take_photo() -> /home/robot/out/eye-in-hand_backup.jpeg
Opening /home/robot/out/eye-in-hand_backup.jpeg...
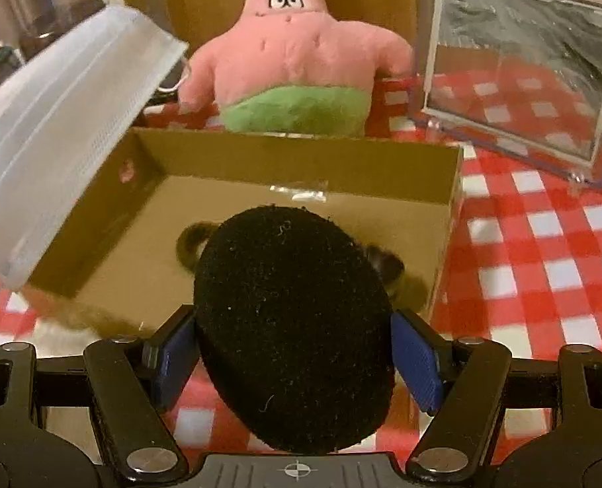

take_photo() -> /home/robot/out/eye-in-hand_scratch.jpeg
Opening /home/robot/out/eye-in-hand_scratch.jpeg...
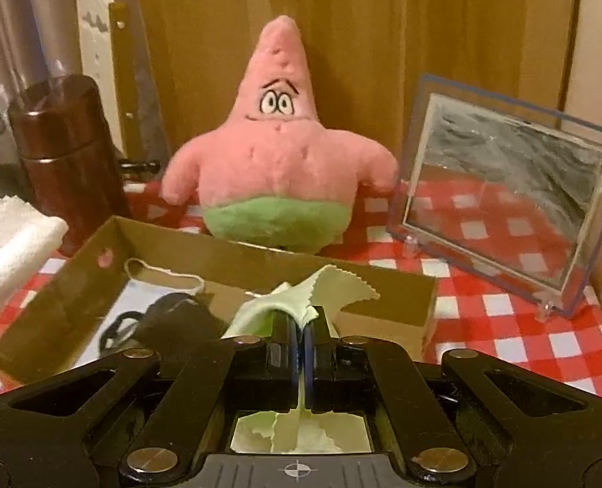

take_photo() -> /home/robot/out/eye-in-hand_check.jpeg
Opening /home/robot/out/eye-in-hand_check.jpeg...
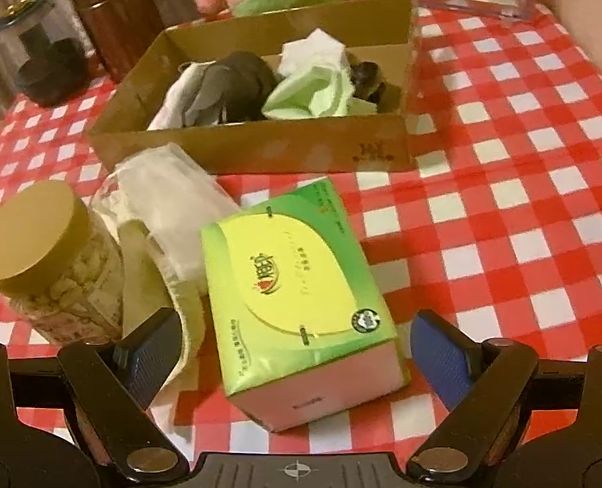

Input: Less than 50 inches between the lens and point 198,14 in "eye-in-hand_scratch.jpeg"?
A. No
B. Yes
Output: B
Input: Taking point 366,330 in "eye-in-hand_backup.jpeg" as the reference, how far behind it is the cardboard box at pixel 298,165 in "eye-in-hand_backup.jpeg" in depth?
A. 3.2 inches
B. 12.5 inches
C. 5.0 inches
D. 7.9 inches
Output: B
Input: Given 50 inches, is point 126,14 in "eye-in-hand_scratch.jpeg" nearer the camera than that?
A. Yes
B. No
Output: A
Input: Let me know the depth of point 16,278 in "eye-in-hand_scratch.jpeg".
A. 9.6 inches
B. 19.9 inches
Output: A
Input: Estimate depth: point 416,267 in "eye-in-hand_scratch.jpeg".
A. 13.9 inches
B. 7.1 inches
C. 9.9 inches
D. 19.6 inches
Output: D
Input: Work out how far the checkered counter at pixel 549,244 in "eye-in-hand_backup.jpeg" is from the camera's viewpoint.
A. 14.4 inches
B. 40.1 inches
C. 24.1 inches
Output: A
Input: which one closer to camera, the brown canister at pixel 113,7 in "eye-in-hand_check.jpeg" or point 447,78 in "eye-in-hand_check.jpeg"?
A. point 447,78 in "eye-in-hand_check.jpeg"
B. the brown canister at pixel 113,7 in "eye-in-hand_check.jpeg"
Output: A
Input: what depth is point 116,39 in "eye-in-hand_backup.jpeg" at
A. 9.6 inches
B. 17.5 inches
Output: A
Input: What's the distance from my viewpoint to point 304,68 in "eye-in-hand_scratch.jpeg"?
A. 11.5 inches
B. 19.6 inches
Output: B
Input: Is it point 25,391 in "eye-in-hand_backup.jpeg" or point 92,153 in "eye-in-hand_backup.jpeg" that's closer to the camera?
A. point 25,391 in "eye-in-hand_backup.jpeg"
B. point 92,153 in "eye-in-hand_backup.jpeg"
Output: A
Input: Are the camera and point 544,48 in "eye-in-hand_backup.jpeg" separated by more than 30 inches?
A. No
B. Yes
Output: A
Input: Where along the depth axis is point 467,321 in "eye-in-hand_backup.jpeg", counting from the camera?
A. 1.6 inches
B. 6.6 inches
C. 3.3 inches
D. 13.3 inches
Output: D
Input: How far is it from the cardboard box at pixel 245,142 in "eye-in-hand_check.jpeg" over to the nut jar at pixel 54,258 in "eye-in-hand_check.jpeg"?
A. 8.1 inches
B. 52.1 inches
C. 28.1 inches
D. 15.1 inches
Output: A
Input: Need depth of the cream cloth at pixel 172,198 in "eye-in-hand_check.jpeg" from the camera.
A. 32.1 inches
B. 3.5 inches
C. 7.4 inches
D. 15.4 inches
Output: D
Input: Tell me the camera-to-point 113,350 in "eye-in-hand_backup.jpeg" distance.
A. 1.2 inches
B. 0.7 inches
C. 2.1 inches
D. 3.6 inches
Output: D
